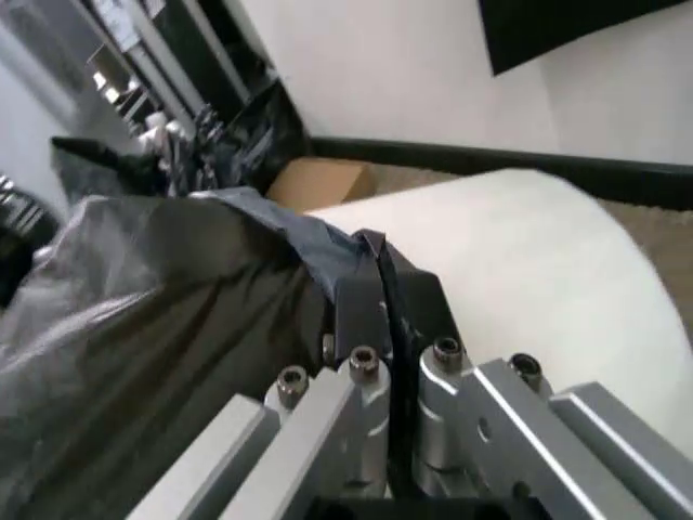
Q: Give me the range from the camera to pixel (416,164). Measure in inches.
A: 29.7 inches.
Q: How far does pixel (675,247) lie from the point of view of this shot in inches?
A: 16.8 inches.
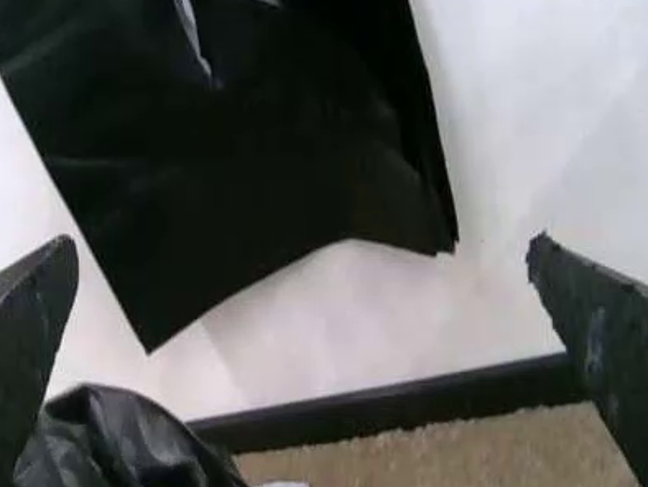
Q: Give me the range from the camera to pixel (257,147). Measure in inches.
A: 16.8 inches.
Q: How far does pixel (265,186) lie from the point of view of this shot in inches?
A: 17.8 inches.
